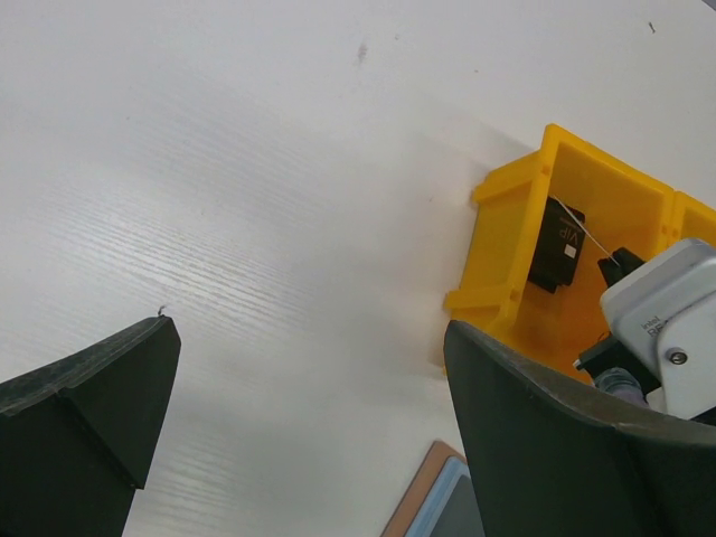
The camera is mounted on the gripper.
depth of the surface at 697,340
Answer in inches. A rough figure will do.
It's 6 inches away.
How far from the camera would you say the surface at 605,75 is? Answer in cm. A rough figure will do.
47 centimetres from the camera.
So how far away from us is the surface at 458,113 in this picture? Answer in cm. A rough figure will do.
Around 41 centimetres.
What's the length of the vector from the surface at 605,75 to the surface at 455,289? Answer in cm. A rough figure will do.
Roughly 27 centimetres in a straight line.
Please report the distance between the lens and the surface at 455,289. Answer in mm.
Roughly 383 millimetres.
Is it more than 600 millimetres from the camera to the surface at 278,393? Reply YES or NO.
NO
